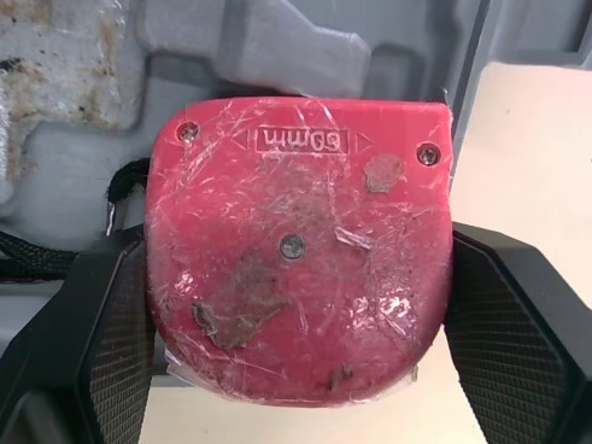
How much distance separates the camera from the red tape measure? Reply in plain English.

The distance from the camera to the red tape measure comes out to 85 mm.

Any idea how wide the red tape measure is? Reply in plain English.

The physical width of the red tape measure comes out to 56 mm.

